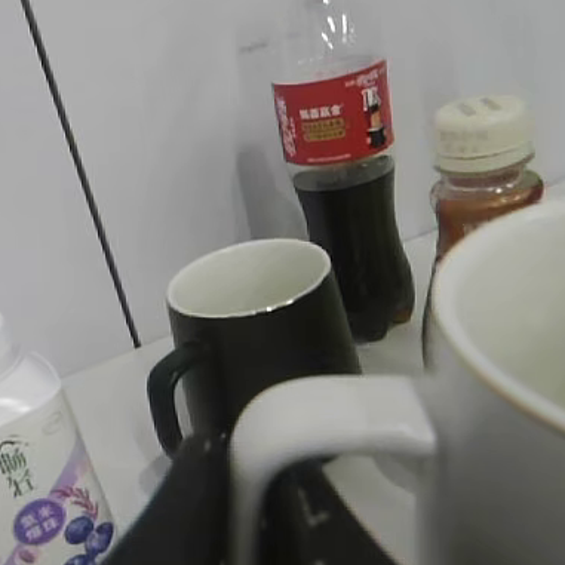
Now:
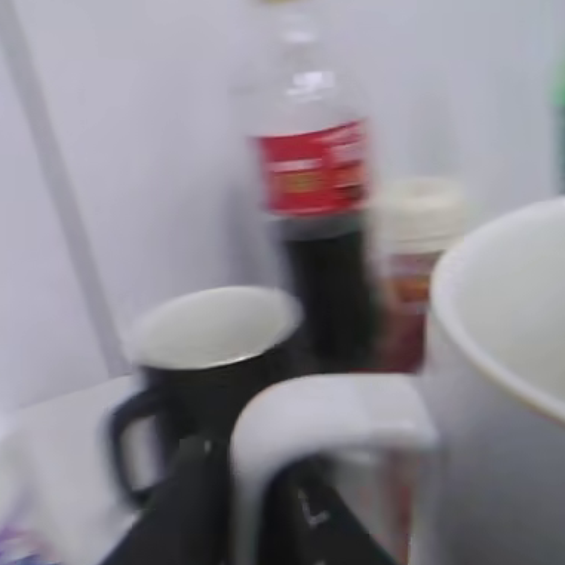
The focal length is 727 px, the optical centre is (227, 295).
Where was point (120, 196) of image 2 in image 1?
[131, 159]
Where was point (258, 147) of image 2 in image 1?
[276, 96]
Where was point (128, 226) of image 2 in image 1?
[140, 190]
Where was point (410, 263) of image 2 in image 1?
[466, 182]
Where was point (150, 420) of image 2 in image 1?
[190, 376]
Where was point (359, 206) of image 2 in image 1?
[381, 151]
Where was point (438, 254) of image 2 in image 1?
[493, 174]
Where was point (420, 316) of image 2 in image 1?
hidden
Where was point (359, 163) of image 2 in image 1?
[380, 106]
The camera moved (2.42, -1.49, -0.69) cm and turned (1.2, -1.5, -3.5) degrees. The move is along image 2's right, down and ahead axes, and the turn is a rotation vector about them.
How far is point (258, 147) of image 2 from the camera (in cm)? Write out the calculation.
In image 1: (276, 96)
Lens distortion: small
Corrected for the turn = (276, 96) rotated by (-1.2, 1.5, 3.5) degrees = (306, 116)
Parallax in x = 306 - 258 = 48 px
Pixels from centre = 306 - 227 = 79 px
Depth = (focal length × move right - pixels from centre × move ahead) / parallax = (727 × 2.42 - 79 × (-0.69)) / 48 = (1759.34 - (-54.51)) / 48 = 1813.85 / 48 = 37.8 cm
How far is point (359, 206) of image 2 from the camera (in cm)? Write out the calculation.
In image 1: (381, 151)
Lens distortion: small
Corrected for the turn = (381, 151) rotated by (-1.2, 1.5, 3.5) degrees = (408, 176)
Parallax in x = 408 - 359 = 49 px
Pixels from centre = 408 - 227 = 181 px
Depth = (focal length × move right - pixels from centre × move ahead) / parallax = (727 × 2.42 - 181 × (-0.69)) / 49 = (1759.34 - (-124.89)) / 49 = 1884.23 / 49 = 38.5 cm
